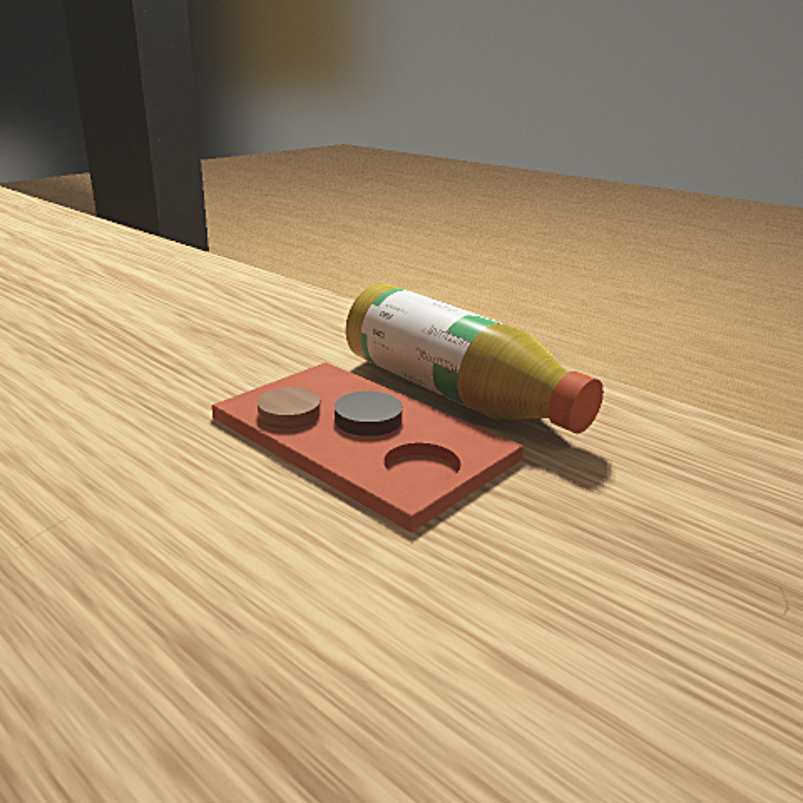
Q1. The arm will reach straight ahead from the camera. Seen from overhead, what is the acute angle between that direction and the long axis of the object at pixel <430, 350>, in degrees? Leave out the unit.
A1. 45

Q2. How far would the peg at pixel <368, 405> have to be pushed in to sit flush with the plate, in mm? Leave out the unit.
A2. 8

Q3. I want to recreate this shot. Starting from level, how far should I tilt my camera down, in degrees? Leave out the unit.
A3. 27

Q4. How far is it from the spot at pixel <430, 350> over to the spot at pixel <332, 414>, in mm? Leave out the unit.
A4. 67

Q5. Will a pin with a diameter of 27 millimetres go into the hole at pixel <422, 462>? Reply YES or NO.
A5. YES

